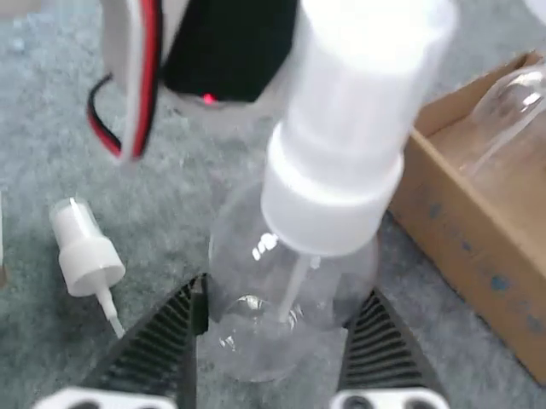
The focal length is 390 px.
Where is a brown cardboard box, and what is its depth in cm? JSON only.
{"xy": [482, 234], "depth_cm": 18.5}
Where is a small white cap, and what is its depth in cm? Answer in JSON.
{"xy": [91, 266], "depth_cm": 16.4}
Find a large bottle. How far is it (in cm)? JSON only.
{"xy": [368, 54], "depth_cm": 5.6}
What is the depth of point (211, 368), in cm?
17.2
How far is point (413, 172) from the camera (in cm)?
20.2
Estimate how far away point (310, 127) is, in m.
0.067
